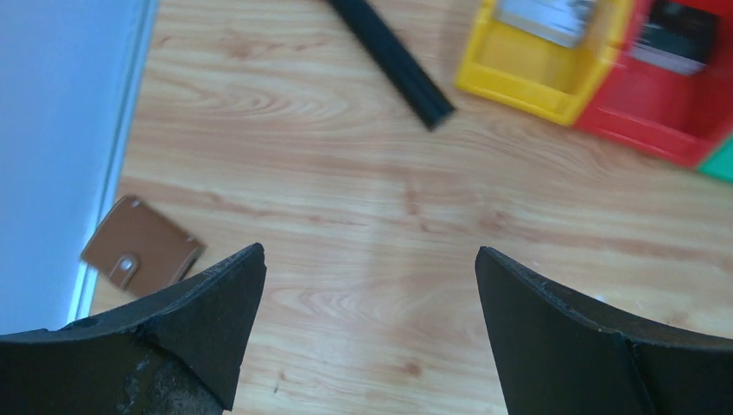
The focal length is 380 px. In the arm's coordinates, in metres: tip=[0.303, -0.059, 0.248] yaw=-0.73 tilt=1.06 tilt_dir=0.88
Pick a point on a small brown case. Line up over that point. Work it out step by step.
Small brown case: pixel (141, 250)
Going straight down, the gripper lands at: (384, 266)
Gap right in the picture ≈ -0.249 m
Gap up in the picture ≈ 0.013 m
Picture right, in the arm's axes = (cos(yaw), sin(yaw)) = (cos(-0.73), sin(-0.73)) = (0.745, -0.667)
Picture up, in the arm's axes = (-sin(yaw), cos(yaw)) = (0.667, 0.745)
Move = gap right * picture right + gap up * picture up = -0.249 * (0.745, -0.667) + 0.013 * (0.667, 0.745) = (-0.177, 0.176) m
Target = tip + move = (0.303, -0.059) + (-0.177, 0.176) = (0.126, 0.117) m
Length of the move = sqrt((-0.177)^2 + 0.176^2) = 0.250 m
Lined up to begin with (within 0.02 m)? 0.250 >= 0.02, so no
